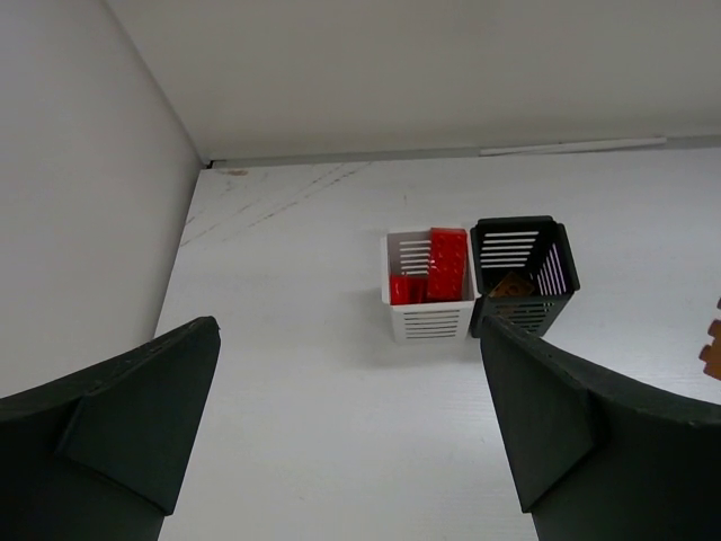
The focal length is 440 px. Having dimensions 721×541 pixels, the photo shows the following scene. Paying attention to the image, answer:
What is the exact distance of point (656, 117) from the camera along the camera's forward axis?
0.557m

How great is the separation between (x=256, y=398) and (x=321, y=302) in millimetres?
127

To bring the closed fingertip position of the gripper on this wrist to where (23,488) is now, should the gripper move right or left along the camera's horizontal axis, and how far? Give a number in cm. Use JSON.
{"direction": "left", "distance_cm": 4.6}

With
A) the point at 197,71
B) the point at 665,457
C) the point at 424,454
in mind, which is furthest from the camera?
the point at 197,71

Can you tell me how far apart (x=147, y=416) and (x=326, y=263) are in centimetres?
43.5

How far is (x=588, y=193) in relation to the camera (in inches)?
21.22

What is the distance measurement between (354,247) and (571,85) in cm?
32.3

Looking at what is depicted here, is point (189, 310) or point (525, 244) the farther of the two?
point (189, 310)

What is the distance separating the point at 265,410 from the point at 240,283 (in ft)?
0.521

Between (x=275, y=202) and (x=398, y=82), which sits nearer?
(x=398, y=82)

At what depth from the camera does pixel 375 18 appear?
454 millimetres

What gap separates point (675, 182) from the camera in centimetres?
53.1

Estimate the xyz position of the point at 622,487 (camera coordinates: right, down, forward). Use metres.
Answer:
(0.041, 0.033, 0.069)

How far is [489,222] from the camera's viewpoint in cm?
41.0

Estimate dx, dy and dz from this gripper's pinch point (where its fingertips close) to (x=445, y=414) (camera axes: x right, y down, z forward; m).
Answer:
(0.087, 0.120, 0.288)

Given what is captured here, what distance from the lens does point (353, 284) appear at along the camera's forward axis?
51.7 centimetres

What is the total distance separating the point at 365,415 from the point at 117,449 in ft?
1.228

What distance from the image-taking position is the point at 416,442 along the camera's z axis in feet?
1.406

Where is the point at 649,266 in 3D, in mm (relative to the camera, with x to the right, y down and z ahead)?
(317, -11, 484)

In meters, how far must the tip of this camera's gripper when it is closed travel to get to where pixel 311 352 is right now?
0.345

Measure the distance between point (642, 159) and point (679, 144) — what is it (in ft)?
0.210

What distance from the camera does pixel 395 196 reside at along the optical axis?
56.9 cm

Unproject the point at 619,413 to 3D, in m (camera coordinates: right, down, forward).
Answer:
(0.041, 0.022, 0.069)

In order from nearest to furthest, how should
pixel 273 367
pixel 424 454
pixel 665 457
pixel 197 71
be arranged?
pixel 665 457, pixel 424 454, pixel 273 367, pixel 197 71

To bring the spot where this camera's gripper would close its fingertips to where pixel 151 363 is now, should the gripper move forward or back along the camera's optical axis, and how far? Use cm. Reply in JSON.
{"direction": "back", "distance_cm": 4.4}

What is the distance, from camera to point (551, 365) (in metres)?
0.096

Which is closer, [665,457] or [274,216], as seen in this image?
[665,457]
